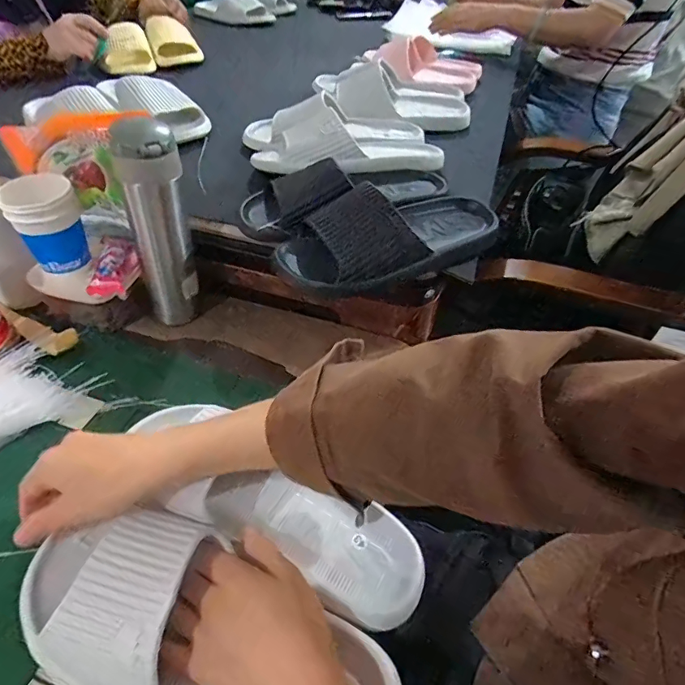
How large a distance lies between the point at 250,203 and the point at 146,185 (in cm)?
12.8

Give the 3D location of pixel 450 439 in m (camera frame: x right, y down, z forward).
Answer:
(0.061, 0.055, 0.260)

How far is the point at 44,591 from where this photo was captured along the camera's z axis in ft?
1.092

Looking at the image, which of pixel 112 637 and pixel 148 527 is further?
pixel 148 527

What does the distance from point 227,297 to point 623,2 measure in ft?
3.416

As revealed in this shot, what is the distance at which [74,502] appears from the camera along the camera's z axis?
31.6 centimetres

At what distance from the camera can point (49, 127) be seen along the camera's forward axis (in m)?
0.481

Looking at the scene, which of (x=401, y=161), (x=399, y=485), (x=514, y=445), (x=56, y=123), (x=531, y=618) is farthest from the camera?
(x=401, y=161)

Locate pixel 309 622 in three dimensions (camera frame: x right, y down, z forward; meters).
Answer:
(-0.021, 0.177, 0.291)

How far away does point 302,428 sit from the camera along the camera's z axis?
0.286 metres

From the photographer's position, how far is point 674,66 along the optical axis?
5.874ft

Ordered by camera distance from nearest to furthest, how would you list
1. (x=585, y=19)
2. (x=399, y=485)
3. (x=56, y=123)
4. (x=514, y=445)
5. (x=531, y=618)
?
(x=514, y=445) → (x=399, y=485) → (x=531, y=618) → (x=56, y=123) → (x=585, y=19)

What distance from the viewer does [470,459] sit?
0.259m

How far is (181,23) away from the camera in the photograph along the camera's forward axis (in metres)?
1.012

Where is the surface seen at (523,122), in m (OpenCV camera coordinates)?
(0.506, -0.617, 1.277)

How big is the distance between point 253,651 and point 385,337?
379 mm

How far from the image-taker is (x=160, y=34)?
3.226ft

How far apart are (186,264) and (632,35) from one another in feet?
4.318

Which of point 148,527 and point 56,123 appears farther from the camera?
point 56,123

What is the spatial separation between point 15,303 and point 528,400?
61.2 centimetres

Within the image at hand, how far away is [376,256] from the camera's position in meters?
0.468

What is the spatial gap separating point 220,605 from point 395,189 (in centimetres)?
50.6

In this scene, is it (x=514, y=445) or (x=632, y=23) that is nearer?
(x=514, y=445)
